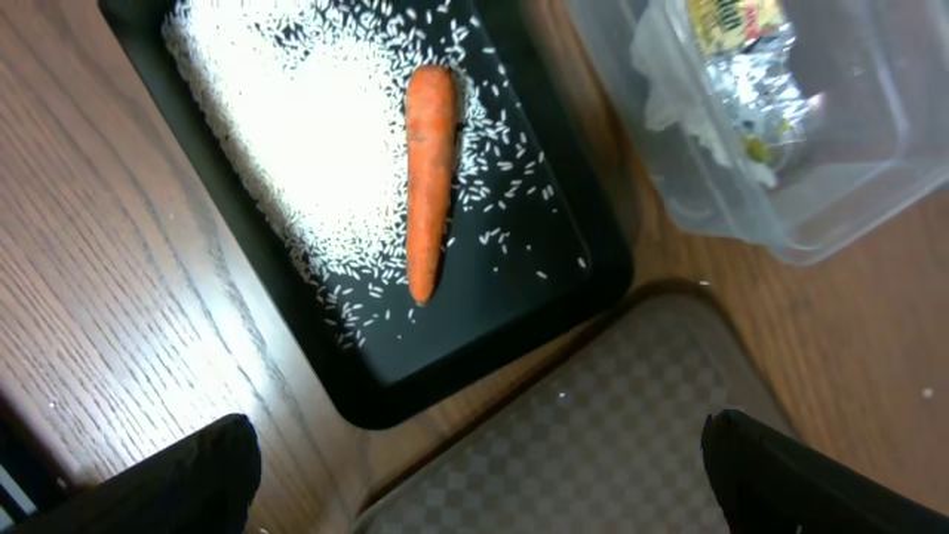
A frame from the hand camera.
- Tell me the along-axis distance from the gripper's tips to the black tray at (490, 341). Measure in millimetres.
- 181 millimeters
- how far is the orange carrot away from the gripper tips
Measure in millimetres.
- 191 millimeters
